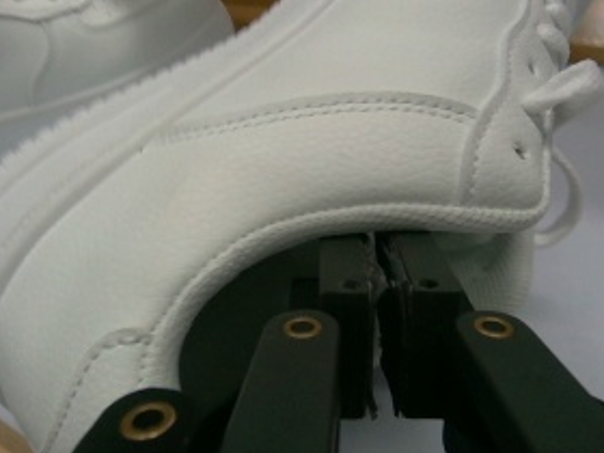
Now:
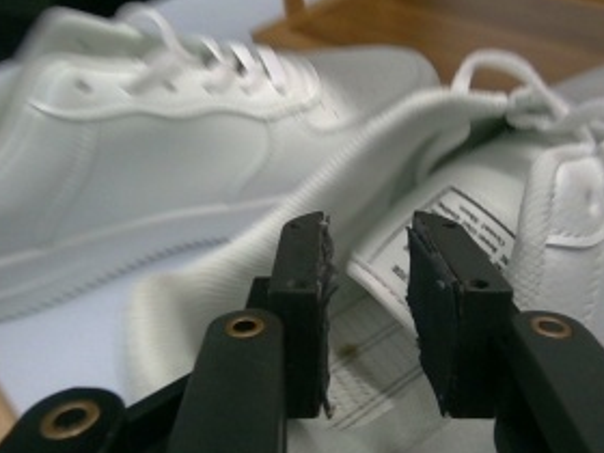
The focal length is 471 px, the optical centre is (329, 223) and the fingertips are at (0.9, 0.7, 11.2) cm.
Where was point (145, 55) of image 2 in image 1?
out of view
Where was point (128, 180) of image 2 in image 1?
out of view
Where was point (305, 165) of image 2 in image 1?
[89, 59]
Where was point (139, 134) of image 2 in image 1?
out of view
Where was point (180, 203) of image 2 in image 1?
out of view
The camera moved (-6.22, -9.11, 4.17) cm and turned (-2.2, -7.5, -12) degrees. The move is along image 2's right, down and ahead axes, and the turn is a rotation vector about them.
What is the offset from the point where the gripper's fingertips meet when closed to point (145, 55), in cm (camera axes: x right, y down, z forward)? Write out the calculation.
Same point in image 1: out of view, so can't triangulate
Estimated depth ≈ 19.8 cm
Right of the camera ≈ -7.8 cm
Down from the camera ≈ -7.2 cm
From the fingertips = (right, down, depth) - fingertips = (-7.8, -7.2, 19.8) - (0.9, 0.7, 11.2) = (-8.7, -7.9, 8.6) cm
Between the fingers? no
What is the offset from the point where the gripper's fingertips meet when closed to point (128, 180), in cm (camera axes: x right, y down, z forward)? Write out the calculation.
Same point in image 1: out of view, so can't triangulate
Estimated depth ≈ 19.6 cm
Right of the camera = (x - centre x) · depth / focal length = (128 - 329) · 19.6 / 471 = -8.4 cm
Down from the camera = (y - centre y) · depth / focal length = (180 - 223) · 19.6 / 471 = -1.8 cm
From the fingertips = (right, down, depth) - fingertips = (-8.4, -1.8, 19.6) - (0.9, 0.7, 11.2) = (-9.3, -2.5, 8.4) cm
Between the fingers? no
